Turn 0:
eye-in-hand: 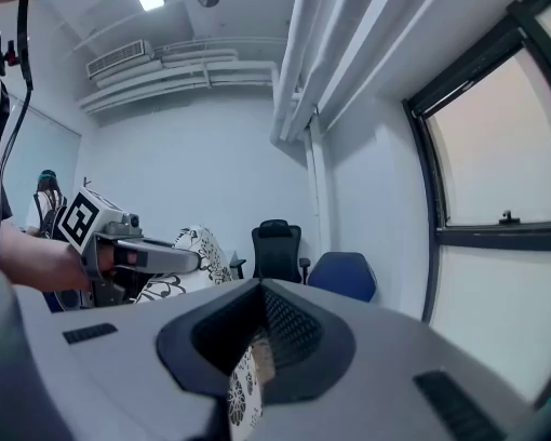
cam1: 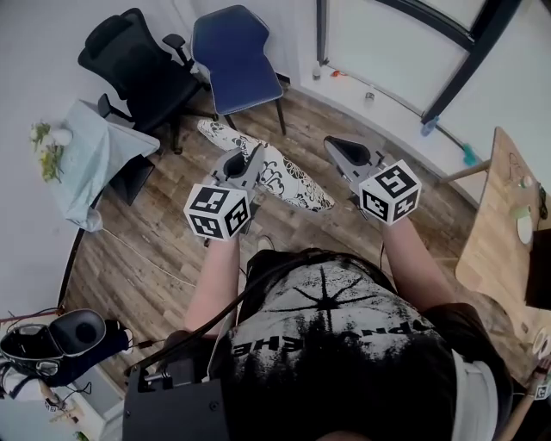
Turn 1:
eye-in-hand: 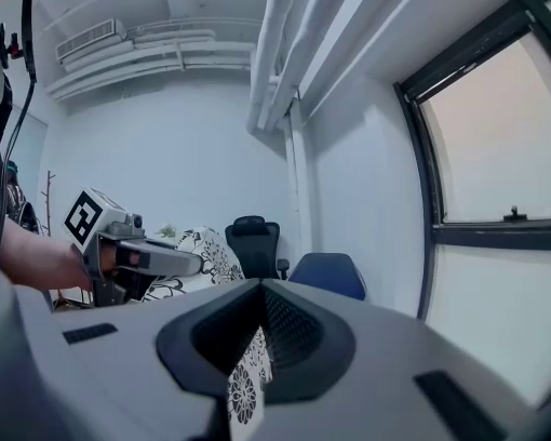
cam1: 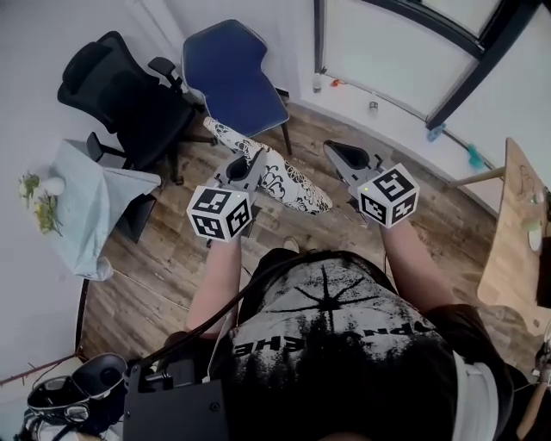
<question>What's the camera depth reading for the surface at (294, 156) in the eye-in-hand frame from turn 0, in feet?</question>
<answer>6.2 feet</answer>
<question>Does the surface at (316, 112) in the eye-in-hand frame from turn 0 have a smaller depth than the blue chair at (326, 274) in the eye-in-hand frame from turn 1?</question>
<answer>no</answer>
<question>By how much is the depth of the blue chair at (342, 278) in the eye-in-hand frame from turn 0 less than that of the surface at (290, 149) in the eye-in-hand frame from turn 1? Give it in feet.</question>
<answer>1.1 feet</answer>
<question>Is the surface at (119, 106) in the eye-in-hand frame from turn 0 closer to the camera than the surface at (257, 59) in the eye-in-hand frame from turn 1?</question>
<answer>no</answer>
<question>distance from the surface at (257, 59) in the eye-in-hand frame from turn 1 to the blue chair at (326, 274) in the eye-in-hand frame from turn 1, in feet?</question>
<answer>4.5 feet</answer>
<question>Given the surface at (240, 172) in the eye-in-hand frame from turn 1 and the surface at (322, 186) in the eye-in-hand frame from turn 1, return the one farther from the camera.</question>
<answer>the surface at (240, 172) in the eye-in-hand frame from turn 1</answer>
